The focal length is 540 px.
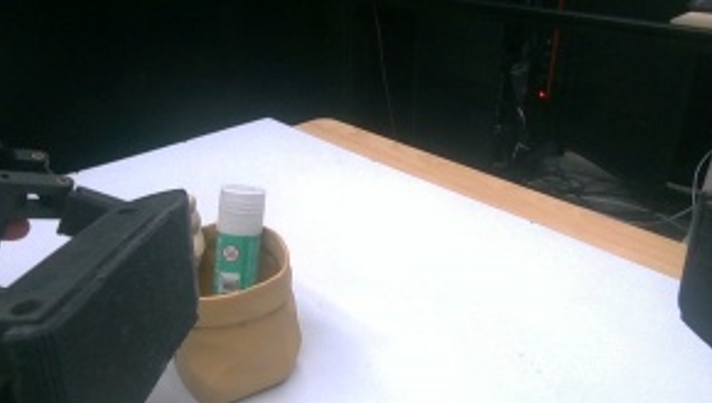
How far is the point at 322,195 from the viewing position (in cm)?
53.6

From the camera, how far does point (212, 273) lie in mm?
328

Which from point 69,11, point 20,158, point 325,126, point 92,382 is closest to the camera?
point 92,382

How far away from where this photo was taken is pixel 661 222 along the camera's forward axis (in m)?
1.761

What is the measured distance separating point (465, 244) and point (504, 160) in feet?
5.522

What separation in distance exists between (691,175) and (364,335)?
5.747 ft

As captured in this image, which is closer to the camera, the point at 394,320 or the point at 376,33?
the point at 394,320

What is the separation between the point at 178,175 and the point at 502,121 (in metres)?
1.645

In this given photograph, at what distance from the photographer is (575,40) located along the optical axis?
1.961m

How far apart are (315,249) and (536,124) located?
1.930 metres

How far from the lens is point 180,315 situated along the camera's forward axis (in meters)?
0.087

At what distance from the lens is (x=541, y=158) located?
221.4cm

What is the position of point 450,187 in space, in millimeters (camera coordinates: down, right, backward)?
(-15, 104, -583)

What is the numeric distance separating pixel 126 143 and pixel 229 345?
109.3cm

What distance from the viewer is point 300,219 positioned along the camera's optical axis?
48.9 cm

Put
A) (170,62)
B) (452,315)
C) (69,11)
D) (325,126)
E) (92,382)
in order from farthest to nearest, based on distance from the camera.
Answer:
(170,62) → (69,11) → (325,126) → (452,315) → (92,382)

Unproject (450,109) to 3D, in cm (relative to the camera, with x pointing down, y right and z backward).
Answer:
(-28.4, 29.2, -162.1)

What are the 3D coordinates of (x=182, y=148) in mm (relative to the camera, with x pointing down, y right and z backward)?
(-63, -204, -638)

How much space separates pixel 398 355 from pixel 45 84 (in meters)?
1.050

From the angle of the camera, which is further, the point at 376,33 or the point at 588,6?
the point at 588,6

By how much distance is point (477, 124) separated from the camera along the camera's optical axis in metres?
1.682

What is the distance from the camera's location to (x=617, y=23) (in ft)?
3.421

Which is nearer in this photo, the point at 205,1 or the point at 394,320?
the point at 394,320
